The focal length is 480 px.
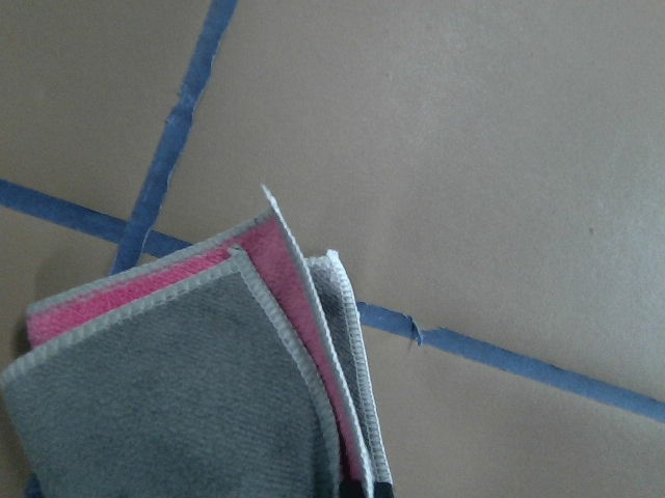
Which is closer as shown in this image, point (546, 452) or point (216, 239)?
point (216, 239)

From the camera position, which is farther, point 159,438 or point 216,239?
point 216,239

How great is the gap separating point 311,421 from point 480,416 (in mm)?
94

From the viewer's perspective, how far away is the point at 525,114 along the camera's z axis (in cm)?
24.1

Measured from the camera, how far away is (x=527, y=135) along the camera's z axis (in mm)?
240

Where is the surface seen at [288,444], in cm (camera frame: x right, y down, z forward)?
(-1.6, 7.1, 17.7)

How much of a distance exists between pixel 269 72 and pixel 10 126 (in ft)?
0.353

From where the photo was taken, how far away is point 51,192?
0.639 ft

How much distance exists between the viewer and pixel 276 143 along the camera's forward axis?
215 millimetres

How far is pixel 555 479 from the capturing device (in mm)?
234

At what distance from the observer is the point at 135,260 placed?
0.200m

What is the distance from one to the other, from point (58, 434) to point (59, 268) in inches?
2.50

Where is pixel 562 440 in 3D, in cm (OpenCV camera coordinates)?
(11.2, 9.3, 23.6)

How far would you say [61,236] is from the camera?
19.5 centimetres

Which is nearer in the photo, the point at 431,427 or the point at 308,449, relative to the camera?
the point at 308,449

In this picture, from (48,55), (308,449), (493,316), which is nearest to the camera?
(308,449)

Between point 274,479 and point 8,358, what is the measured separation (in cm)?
11.4

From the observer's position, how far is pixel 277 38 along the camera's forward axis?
0.713 feet

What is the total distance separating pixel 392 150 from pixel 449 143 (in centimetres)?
2.9

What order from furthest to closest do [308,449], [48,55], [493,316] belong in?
[493,316] → [48,55] → [308,449]

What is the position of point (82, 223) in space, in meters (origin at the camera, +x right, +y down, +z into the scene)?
(-0.102, -0.012, 0.197)

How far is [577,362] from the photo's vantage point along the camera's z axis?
24.0 centimetres

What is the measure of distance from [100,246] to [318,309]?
94 mm
